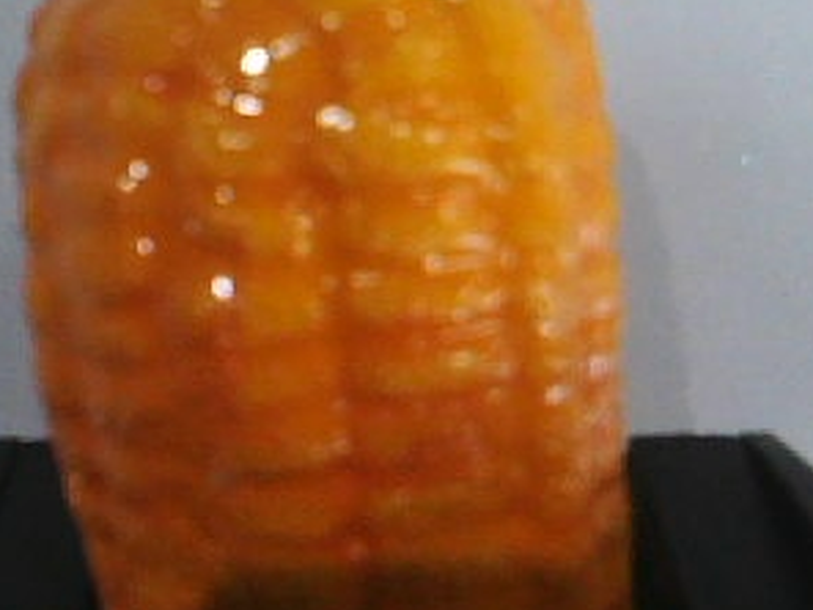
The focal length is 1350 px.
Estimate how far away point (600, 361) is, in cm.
9.0
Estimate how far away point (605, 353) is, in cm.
9.1
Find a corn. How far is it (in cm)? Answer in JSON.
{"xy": [322, 207], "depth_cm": 8.1}
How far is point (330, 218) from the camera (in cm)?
8.1
